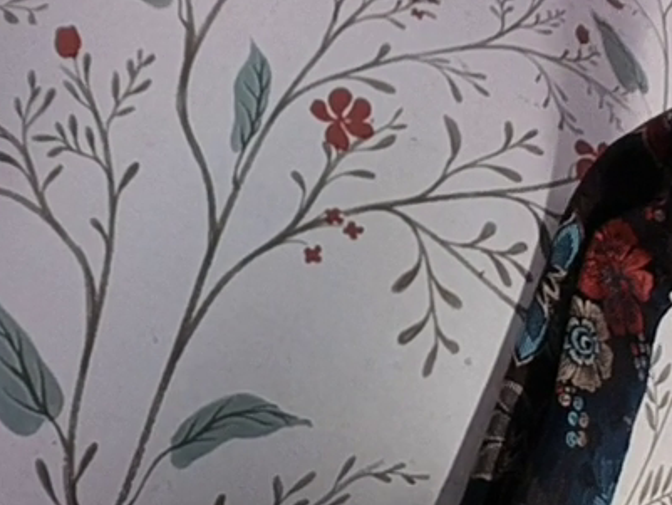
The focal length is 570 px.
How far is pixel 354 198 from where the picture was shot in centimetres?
12.7

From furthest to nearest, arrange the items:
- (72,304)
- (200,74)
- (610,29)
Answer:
(610,29) > (200,74) > (72,304)

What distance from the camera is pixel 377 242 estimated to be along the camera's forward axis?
12.5 centimetres

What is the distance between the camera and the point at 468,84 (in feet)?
0.477

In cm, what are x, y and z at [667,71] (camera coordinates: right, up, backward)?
(11.9, 6.7, -17.6)

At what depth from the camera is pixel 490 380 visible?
0.404ft

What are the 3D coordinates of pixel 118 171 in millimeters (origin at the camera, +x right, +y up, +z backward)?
(-46, 17, -114)

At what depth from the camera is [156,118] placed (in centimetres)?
12.0

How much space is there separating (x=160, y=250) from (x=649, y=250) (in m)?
0.114

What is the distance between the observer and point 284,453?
10.7cm

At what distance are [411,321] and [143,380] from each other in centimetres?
5.7

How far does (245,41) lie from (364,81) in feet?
0.100

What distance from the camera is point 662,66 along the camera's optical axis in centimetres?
17.6

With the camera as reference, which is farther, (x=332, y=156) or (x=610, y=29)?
(x=610, y=29)

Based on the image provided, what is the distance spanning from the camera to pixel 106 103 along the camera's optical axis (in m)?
0.117

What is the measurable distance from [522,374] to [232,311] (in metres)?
0.065

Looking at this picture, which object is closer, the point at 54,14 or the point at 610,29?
the point at 54,14

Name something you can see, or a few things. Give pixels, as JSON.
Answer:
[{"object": "tie", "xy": [577, 383]}]
